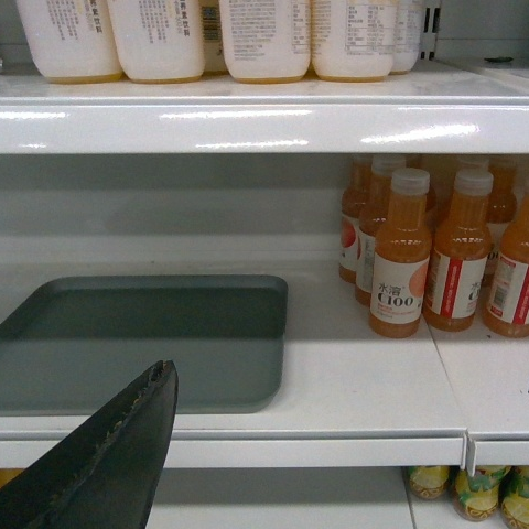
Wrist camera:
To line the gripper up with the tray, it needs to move 134 mm to the left.
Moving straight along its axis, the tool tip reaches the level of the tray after 331 mm.
